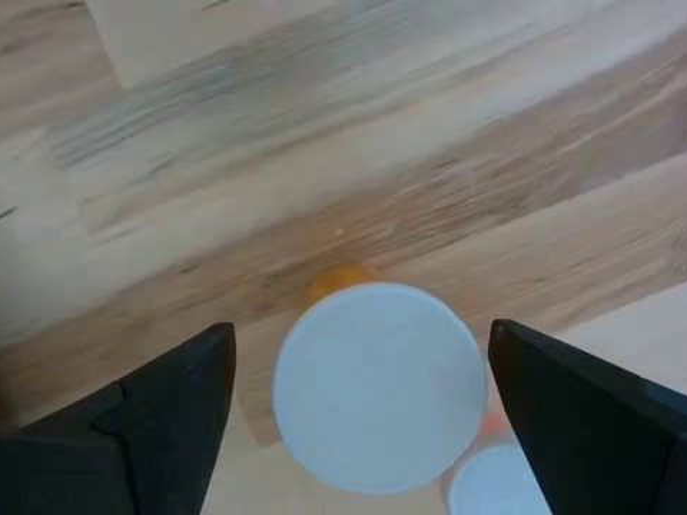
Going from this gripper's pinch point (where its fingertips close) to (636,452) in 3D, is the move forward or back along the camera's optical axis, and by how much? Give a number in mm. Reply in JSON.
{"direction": "back", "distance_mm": 45}

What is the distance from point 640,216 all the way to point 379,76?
0.10 m

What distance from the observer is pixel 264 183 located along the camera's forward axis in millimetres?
154

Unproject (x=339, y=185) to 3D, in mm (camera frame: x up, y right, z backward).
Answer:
(24, -2, -156)

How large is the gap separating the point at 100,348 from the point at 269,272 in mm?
64

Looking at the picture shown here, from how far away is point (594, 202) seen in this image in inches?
6.43

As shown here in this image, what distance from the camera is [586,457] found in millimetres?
75

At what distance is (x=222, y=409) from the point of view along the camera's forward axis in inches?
3.64

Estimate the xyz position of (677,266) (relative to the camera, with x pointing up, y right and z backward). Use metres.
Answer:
(-0.003, 0.118, -0.168)

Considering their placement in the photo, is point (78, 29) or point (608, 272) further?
point (608, 272)

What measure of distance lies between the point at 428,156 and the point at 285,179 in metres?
0.05

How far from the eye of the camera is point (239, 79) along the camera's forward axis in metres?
0.15

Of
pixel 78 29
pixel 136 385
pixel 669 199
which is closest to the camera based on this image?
pixel 136 385

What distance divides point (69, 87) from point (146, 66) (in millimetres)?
26

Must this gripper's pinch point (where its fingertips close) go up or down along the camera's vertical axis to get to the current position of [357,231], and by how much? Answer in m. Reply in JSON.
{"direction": "up", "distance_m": 0.029}

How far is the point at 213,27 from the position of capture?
0.481ft

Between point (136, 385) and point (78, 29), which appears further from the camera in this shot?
point (78, 29)

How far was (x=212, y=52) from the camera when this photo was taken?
5.81 inches

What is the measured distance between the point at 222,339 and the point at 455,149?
0.342 feet

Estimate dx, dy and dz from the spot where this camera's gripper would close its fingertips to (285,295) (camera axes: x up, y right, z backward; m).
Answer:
(0.007, -0.025, -0.049)

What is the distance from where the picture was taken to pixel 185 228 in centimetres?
15.3

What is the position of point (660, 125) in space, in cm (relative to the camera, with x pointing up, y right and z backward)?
(4.5, 10.8, -16.2)

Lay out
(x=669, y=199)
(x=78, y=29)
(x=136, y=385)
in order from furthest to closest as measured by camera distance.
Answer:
(x=669, y=199) > (x=78, y=29) > (x=136, y=385)

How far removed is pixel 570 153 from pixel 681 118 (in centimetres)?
4.0

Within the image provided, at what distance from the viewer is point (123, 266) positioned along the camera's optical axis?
0.502ft

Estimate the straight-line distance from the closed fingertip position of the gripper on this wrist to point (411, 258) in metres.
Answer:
0.06

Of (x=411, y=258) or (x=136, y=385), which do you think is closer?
(x=136, y=385)
